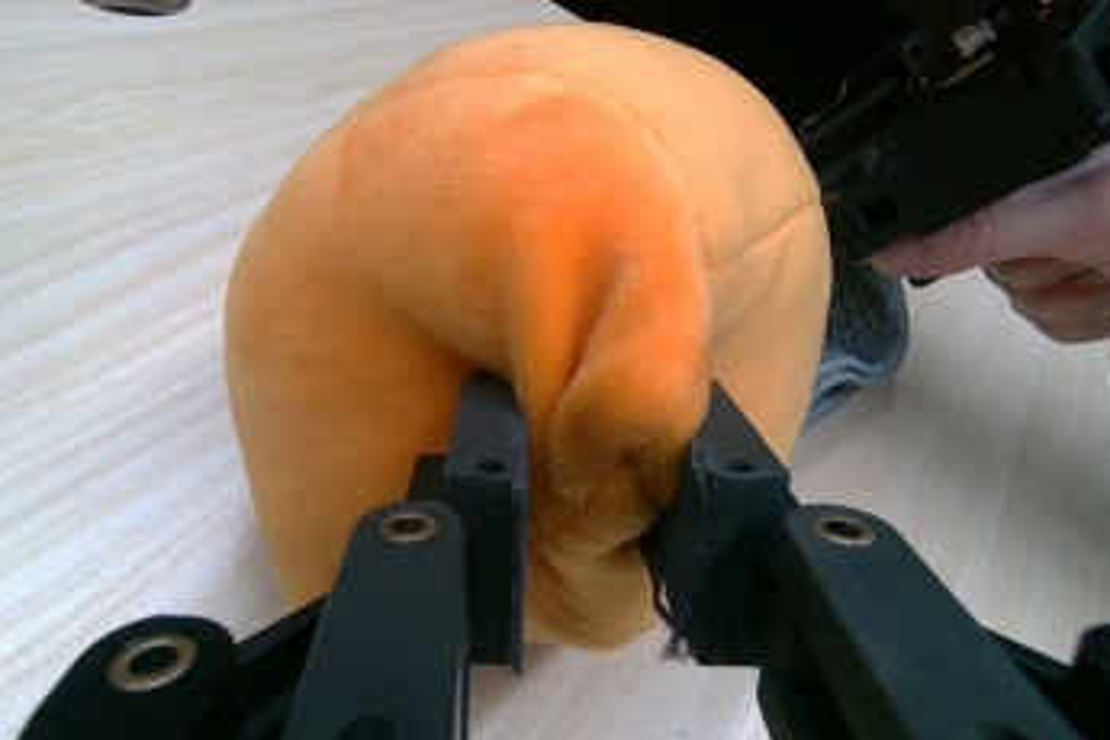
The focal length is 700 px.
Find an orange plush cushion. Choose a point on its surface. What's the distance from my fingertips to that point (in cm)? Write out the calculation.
Where the fingertips would meet: pixel (584, 432), depth ≈ 11.4 cm
Orange plush cushion: pixel (535, 291), depth ≈ 8.3 cm
Ahead = object depth − fingertip depth = 8.3 − 11.4 = -3.1 cm
Right of the fingertips ≈ -0.8 cm
Down from the fingertips ≈ -1.9 cm
Distance = √(ahead² + right² + down²) = √((-3.1)² + (-0.8)² + (-1.9)²) = 3.7 cm
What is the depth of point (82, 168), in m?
0.225
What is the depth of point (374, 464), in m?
0.103
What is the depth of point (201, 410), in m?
0.178
